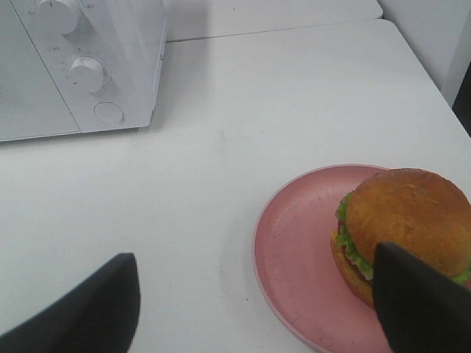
I need the approach-axis distance from the fingertips to the pink plate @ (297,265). Tell me briefly.
About 226 millimeters along the axis.
Tell me the along-axis distance from the gripper's tips to the burger. Answer in a sentence.
It's 138 millimeters.
How far should the hand move laterally to line up with the pink plate? Tell me briefly.
About 47 millimeters right, I think.
